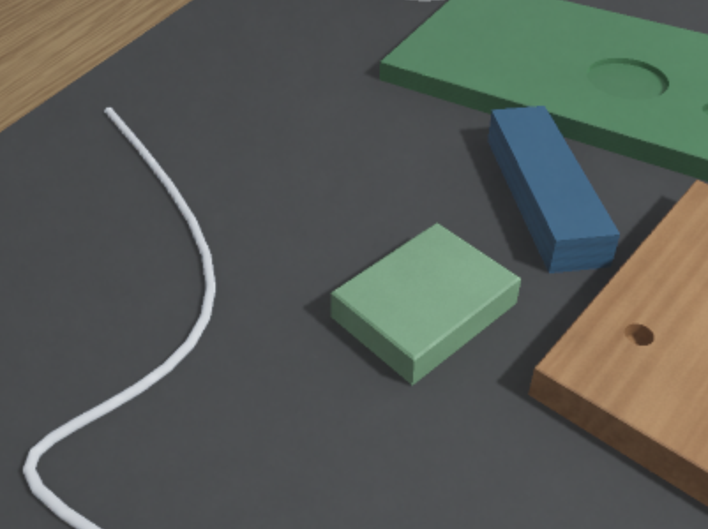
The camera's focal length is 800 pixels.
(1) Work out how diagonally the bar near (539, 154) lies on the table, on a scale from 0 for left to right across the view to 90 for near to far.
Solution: 82°.
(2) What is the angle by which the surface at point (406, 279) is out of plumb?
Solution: 90°.
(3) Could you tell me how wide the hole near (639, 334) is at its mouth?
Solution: 0.9 centimetres.
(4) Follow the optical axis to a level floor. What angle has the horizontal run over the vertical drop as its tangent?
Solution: 45°.
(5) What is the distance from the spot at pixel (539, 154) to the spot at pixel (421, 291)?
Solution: 8.8 centimetres.
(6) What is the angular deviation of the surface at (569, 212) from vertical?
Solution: 90°.
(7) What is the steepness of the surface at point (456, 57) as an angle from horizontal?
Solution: 0°.
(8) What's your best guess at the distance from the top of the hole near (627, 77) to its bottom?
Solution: 0.3 centimetres.
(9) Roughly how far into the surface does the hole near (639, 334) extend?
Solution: 0.6 centimetres.
